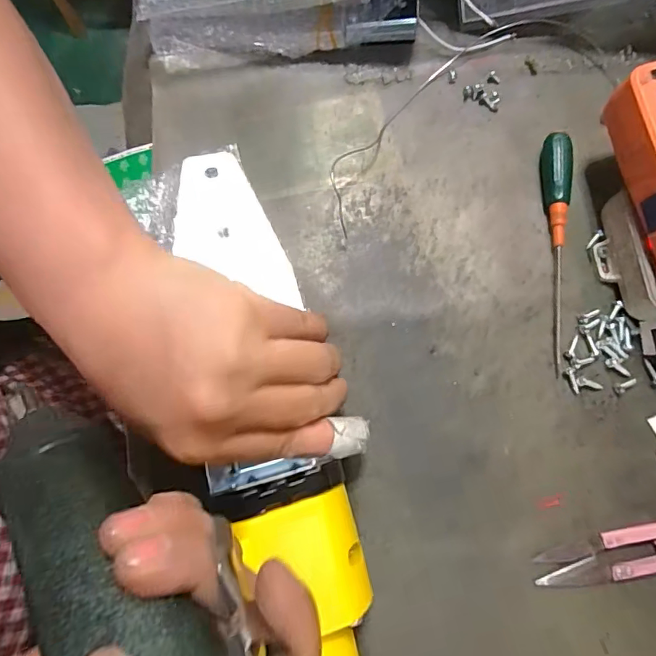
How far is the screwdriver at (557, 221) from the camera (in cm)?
27.7
